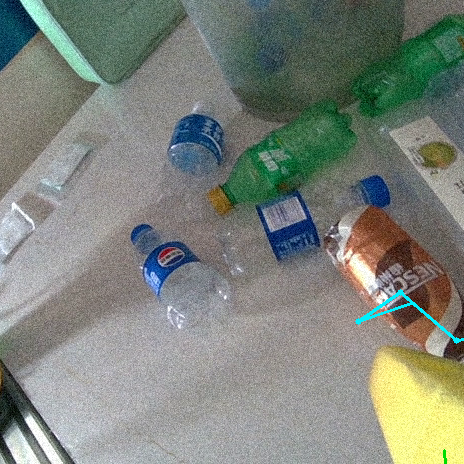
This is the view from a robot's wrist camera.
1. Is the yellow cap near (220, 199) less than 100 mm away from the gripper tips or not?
no
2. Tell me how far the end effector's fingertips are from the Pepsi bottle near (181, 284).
259 mm
